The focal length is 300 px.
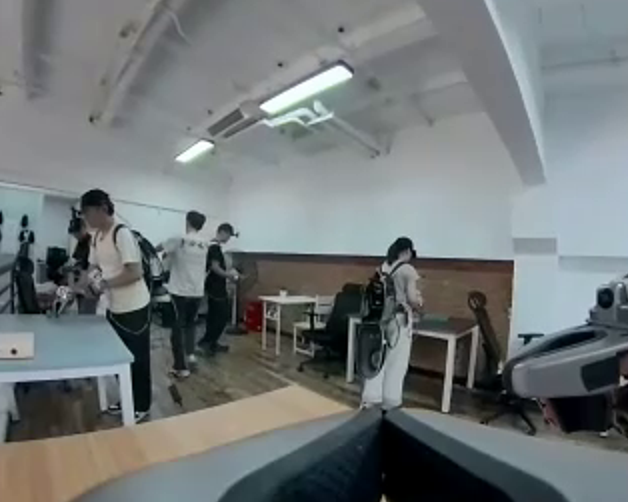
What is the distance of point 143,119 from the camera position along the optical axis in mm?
4729

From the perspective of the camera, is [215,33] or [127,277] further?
[215,33]

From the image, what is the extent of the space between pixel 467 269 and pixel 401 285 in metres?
1.07

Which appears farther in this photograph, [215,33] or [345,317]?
[345,317]

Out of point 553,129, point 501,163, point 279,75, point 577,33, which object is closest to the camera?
point 577,33

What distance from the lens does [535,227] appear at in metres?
2.20

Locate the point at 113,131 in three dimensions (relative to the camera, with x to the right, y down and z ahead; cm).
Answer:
(-367.6, -213.0, 495.8)

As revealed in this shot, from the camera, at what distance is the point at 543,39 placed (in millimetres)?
1736

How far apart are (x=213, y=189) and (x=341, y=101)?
3.85 meters

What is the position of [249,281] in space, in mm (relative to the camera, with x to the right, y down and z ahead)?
(-1237, 561, 5747)

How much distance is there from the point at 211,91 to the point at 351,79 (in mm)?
2013

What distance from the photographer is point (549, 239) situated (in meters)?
2.12

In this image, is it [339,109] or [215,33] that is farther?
[339,109]

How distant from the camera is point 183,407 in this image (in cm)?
233.8

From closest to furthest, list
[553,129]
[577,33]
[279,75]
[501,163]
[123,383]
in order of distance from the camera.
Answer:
[123,383]
[577,33]
[553,129]
[501,163]
[279,75]

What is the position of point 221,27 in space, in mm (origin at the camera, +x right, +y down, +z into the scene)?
(-1000, -2198, 2631)

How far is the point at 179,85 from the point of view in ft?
12.25

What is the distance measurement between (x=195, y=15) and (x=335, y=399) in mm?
3887

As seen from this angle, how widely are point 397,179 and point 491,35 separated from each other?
2.77 metres

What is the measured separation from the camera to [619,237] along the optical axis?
1.81 meters

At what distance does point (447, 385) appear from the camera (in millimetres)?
2256

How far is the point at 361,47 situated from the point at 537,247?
246.5 cm

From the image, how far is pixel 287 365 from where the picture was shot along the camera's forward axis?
141.01 inches
